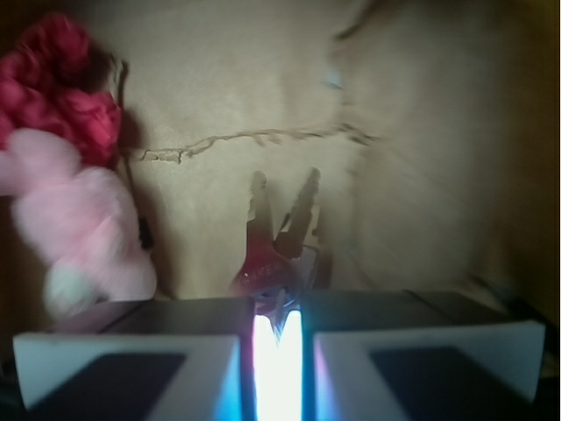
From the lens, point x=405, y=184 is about 5.1 inches away.
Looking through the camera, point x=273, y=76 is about 4.9 inches away.
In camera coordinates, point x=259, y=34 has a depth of 4.8 inches.
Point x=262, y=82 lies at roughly 5.0 inches from the camera.
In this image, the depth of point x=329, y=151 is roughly 5.1 inches.
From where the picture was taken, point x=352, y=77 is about 4.9 inches away.
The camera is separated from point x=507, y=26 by 4.0 inches.
